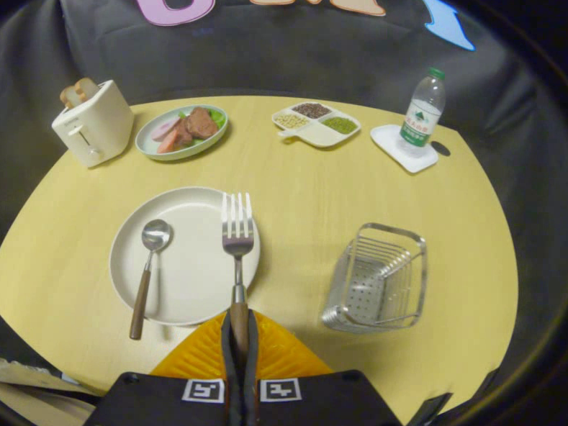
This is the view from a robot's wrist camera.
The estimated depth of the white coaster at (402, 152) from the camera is 438 mm.
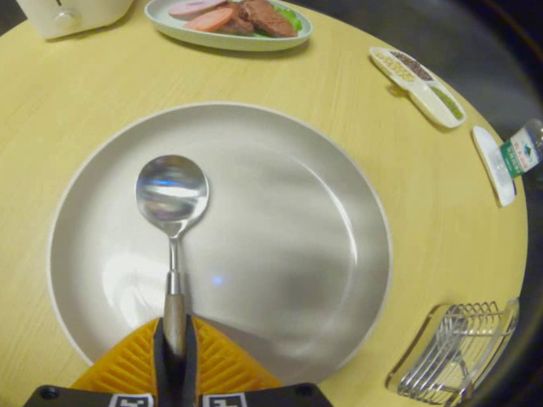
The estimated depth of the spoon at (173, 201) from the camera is 158 mm.
